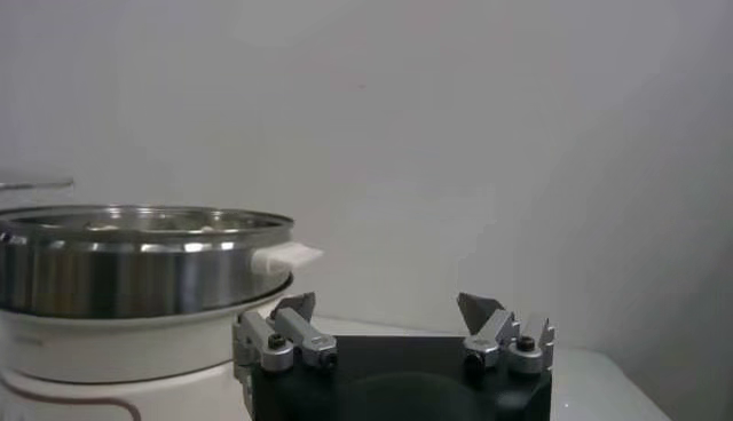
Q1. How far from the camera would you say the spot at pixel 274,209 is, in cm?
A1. 75.1

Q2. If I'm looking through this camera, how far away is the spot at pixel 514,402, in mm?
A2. 125

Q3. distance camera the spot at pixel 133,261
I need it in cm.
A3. 29.6

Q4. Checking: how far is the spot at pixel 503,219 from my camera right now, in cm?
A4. 67.1

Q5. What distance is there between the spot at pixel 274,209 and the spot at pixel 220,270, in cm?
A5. 43.0

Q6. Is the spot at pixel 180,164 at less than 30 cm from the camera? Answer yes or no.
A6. no

